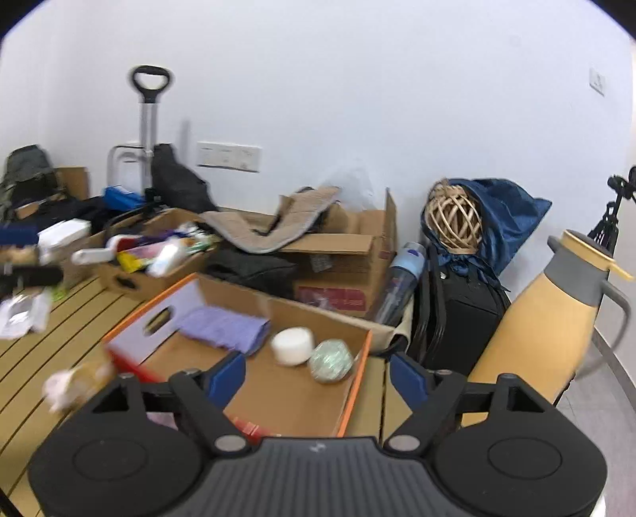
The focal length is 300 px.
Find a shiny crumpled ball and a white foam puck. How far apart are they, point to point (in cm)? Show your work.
Shiny crumpled ball: pixel (331, 360), depth ~ 39.8 cm
White foam puck: pixel (292, 345), depth ~ 43.3 cm
Gap in the image plane ~ 5.8 cm
Depth gap = 43.3 - 39.8 = 3.5 cm
Distance = sqrt(gap in the image plane**2 + depth gap**2) = sqrt(5.8**2 + 3.5**2) = 6.8 cm
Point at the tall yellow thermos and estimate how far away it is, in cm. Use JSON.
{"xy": [545, 326], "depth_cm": 26.7}
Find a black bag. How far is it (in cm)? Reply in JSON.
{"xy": [461, 314], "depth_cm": 63.0}
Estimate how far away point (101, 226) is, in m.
0.818
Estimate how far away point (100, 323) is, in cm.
43.4
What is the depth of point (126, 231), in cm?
66.3
